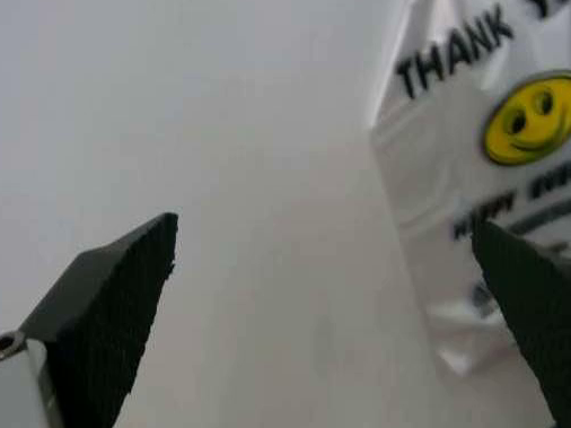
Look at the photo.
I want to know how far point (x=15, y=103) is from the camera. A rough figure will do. Roughly 33 cm
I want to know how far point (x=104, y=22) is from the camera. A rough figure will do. Roughly 35 cm
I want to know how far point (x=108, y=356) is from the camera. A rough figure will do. Roughly 8 cm
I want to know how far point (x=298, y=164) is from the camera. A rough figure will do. Roughly 39 cm
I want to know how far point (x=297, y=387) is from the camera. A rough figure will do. Roughly 40 cm
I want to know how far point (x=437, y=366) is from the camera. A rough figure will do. Roughly 43 cm
